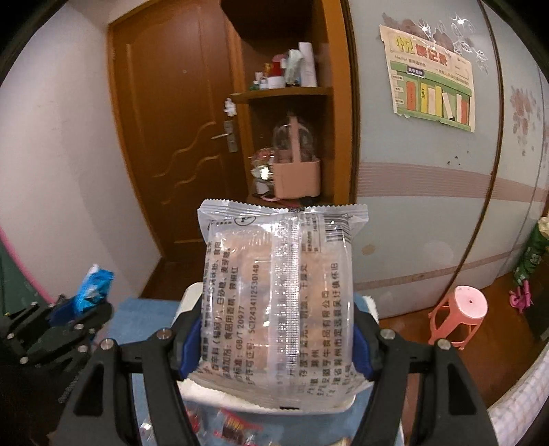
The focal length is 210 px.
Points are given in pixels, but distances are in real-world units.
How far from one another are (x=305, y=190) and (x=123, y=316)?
29.39 inches

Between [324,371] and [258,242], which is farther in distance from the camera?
[258,242]

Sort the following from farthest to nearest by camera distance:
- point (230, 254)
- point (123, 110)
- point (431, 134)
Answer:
1. point (123, 110)
2. point (431, 134)
3. point (230, 254)

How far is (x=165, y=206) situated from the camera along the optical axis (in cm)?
135.6

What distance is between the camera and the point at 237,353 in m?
0.080

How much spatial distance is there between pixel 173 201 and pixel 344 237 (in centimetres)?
146.3

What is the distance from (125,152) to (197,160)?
1.853ft

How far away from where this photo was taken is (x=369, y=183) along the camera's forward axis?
594mm

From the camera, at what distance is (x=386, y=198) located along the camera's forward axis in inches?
24.47

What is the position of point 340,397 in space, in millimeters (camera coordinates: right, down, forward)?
(35, 85, 82)

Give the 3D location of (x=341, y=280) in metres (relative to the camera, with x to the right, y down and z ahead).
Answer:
(0.030, 0.020, 0.089)

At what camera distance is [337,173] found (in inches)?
21.87

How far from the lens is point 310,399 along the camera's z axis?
0.266 feet

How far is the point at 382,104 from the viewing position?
1.463 ft

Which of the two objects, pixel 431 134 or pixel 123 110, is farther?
pixel 123 110

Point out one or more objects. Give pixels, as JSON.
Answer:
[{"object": "bin", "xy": [191, 296]}, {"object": "pink stool", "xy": [462, 316]}, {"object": "wall poster", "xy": [432, 93]}, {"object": "large clear pastry packet", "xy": [278, 295]}]

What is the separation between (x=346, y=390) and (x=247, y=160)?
1.216 meters

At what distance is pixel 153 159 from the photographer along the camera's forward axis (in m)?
1.154
